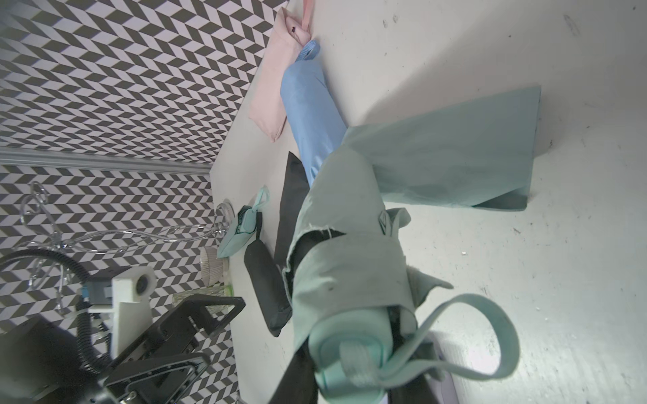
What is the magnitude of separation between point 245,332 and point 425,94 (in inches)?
26.07

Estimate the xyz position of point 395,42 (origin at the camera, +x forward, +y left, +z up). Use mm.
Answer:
(225, -60, 154)

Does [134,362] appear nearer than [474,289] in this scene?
No

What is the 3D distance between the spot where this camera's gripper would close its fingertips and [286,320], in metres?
0.351

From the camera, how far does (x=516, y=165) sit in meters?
0.154

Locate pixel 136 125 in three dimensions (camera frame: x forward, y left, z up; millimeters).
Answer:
(586, 517, 201)

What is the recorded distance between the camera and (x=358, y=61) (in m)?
0.260

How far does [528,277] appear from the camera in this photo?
0.157 m

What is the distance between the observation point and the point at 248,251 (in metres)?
0.490

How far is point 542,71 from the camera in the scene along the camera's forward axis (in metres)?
0.147

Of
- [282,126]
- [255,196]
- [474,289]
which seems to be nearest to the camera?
[474,289]

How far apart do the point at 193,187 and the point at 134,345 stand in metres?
0.640

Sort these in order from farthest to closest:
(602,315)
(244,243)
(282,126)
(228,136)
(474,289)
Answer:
(228,136)
(244,243)
(282,126)
(474,289)
(602,315)

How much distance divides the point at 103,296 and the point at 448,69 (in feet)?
1.326

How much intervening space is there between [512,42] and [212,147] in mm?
796

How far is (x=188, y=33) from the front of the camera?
1.349ft

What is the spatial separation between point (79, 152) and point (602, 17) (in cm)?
99.8

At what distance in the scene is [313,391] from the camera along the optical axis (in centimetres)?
6.4

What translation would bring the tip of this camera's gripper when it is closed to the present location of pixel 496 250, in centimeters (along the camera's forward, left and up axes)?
(7.5, -12.1, 2.1)

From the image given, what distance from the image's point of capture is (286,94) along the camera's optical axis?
29.4 centimetres

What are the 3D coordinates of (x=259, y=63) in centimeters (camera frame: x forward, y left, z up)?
(49.4, 16.4, 29.7)

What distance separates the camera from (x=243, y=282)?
598 millimetres

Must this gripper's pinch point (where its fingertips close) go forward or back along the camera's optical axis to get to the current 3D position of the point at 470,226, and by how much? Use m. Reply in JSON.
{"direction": "forward", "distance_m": 0.087}

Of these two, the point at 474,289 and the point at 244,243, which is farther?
the point at 244,243

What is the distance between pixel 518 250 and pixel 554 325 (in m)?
0.048

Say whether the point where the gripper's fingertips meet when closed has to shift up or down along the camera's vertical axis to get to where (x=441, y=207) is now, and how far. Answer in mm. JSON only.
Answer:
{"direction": "up", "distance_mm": 51}

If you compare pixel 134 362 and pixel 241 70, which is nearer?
pixel 134 362
